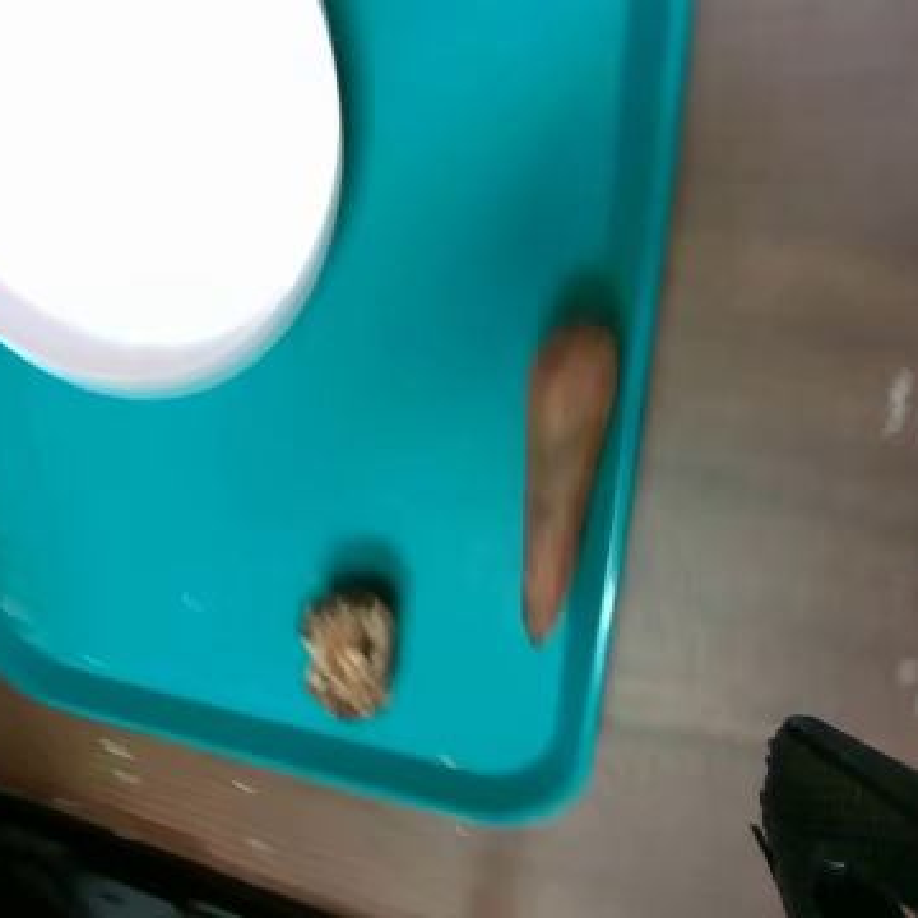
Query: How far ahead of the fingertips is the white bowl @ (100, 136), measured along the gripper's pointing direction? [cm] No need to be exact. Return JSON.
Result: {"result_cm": 23}
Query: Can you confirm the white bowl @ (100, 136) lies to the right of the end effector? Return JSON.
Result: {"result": false}
